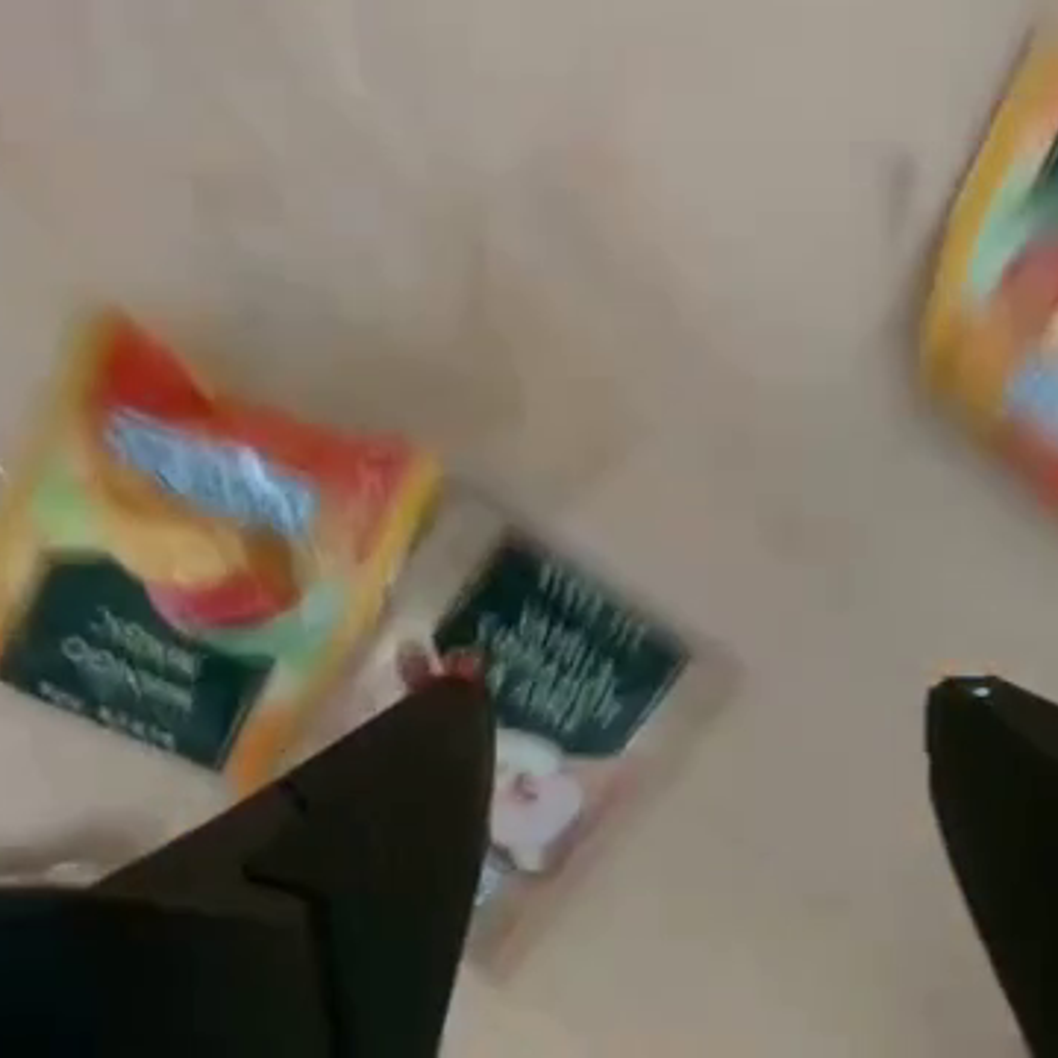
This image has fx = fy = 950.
Prompt: Determine whether the orange sachet at pixel (177, 559) is wider than 10 centimeters.
Response: no

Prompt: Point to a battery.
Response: I can't tell, because I don't see any battery.

